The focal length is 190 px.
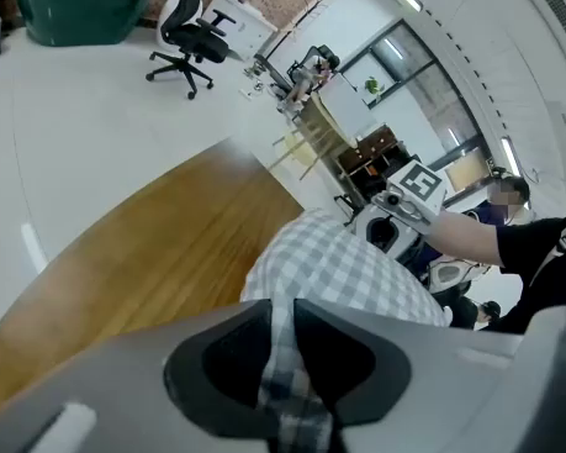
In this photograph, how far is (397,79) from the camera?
2422mm

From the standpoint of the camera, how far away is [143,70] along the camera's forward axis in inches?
35.35

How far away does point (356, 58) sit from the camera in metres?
2.44

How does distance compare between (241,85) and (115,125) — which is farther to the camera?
(241,85)

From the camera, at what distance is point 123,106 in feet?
2.57

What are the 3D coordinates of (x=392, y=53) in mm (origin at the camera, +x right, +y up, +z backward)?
(1960, 2988, -2204)

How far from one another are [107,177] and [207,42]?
1.21 meters

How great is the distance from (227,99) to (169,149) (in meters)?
0.89

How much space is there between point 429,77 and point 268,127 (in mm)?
3202

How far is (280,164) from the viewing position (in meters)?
1.72

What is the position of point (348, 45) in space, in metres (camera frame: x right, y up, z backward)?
(1.175, 3.164, -2.325)

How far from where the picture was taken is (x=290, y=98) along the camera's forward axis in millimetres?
2307

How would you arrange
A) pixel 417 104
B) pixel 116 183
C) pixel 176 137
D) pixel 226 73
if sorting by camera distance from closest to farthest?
1. pixel 116 183
2. pixel 176 137
3. pixel 226 73
4. pixel 417 104

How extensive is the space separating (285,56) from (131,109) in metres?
3.32

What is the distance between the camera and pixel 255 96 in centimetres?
180.5

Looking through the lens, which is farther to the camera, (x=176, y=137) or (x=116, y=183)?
(x=176, y=137)

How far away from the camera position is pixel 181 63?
106.6cm

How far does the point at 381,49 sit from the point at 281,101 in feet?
7.46

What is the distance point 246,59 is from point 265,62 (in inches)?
21.13

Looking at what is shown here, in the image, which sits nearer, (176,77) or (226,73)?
(176,77)

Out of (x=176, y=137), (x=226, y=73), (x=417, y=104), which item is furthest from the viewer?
(x=417, y=104)

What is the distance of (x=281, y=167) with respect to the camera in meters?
1.72

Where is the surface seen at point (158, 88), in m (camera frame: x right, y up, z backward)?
(-0.895, 0.970, -0.974)
